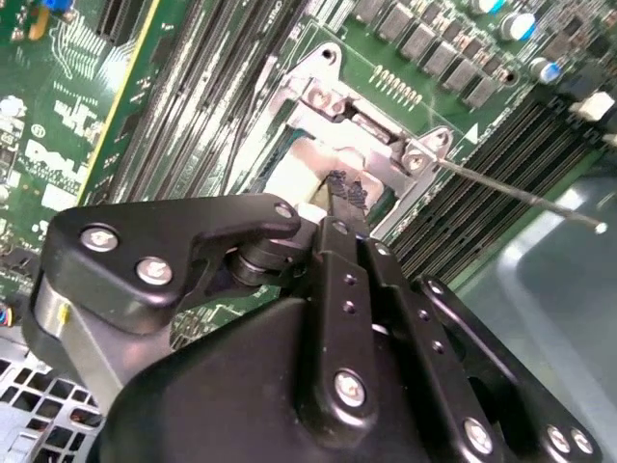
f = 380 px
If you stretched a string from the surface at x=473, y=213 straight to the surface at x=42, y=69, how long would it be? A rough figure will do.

Roughly 184 millimetres.

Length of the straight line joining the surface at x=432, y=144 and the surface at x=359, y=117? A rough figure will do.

33 millimetres

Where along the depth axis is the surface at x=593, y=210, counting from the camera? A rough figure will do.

Close to 158 millimetres.

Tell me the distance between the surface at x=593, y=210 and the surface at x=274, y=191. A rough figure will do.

133 millimetres or so.

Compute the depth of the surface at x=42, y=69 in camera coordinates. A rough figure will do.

Close to 141 millimetres.

